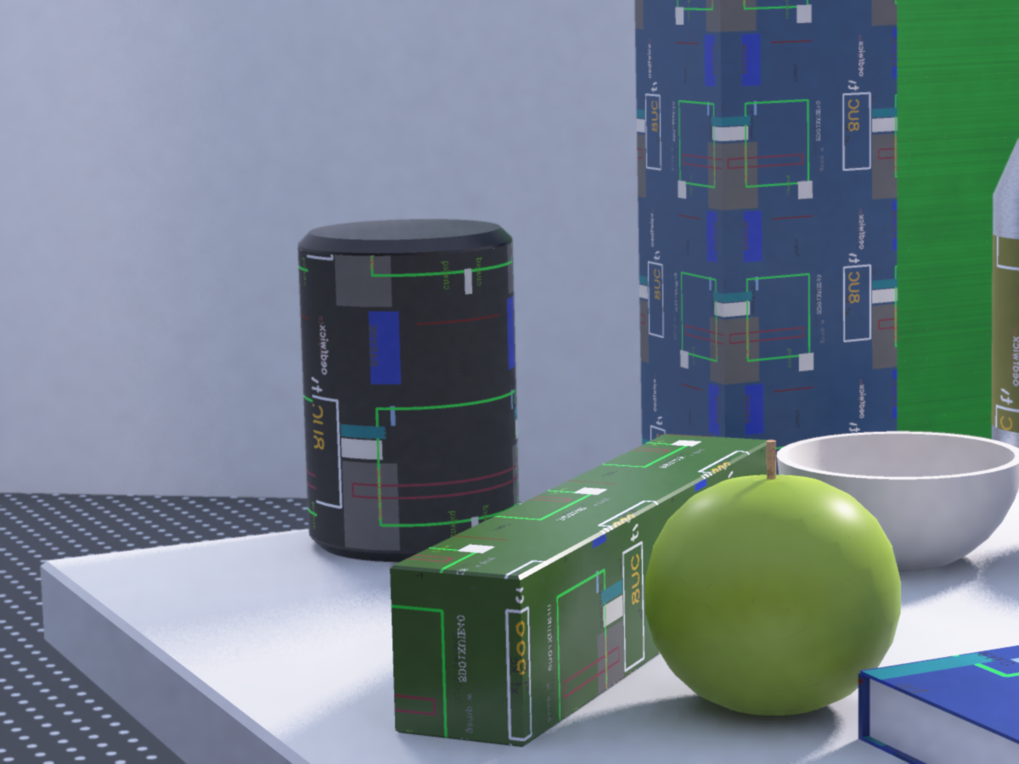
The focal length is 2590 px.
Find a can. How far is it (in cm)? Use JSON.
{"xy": [407, 383], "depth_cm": 86.6}
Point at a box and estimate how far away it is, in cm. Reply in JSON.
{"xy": [544, 595], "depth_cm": 67.9}
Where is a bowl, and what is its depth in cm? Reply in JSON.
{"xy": [917, 505], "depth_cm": 82.5}
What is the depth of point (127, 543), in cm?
404.4
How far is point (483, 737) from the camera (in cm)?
67.6
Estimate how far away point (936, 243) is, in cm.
230.7
